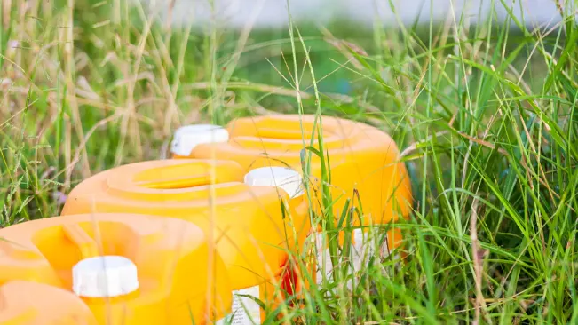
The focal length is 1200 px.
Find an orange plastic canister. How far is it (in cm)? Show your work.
Position in the image: (340, 146)
Edge pixels: (182, 127), (409, 186)
Apparent size = sqrt((409 - 182)^2 + (186 - 127)^2) = 235 px
Physical size: about 27.3 cm
Distance = focal length * physical size / apparent size = 1200 * 27.3 / 235 = 139.4 cm
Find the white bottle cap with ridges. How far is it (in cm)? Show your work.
Position in the image: (104, 277)
Edge pixels: (72, 279), (136, 274)
Apparent size = sqrt((136 - 72)^2 + (279 - 274)^2) = 64 px
Physical size: about 5.5 cm
Distance = focal length * physical size / apparent size = 1200 * 5.5 / 64 = 103.1 cm
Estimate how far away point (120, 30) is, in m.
1.769
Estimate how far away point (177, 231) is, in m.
1.107
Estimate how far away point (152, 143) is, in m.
1.766
